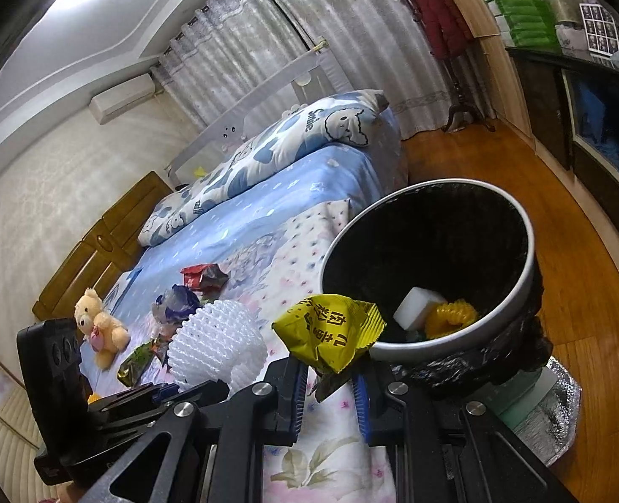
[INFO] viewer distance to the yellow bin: no yellow bin in view
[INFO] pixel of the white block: 418,305
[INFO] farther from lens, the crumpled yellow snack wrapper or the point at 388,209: the point at 388,209
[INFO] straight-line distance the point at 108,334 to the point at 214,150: 1758 mm
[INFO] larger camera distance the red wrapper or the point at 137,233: the point at 137,233
